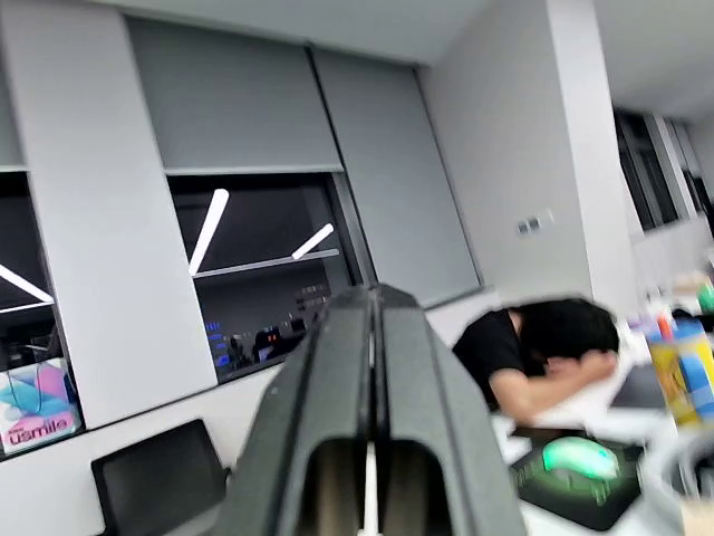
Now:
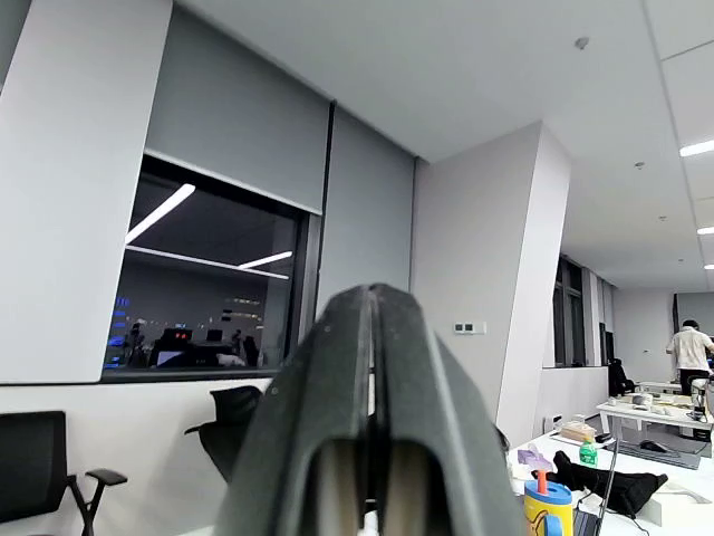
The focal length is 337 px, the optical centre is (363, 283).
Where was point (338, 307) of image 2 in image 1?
on the gripper
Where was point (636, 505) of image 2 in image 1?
out of view
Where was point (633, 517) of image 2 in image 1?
out of view
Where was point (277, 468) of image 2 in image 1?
on the gripper
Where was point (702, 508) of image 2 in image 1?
out of view
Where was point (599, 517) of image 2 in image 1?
out of view
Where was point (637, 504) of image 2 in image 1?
out of view
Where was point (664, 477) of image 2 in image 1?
out of view
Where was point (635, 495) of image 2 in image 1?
out of view
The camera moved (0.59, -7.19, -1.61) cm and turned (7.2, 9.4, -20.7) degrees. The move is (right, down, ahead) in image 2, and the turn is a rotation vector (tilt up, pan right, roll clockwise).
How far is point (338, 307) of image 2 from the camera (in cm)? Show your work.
In image 1: it moves with the camera, so can't triangulate
Estimated depth ≈ 7.9 cm
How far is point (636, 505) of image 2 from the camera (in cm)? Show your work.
In image 1: out of view, so can't triangulate
Estimated depth ≈ 97.2 cm
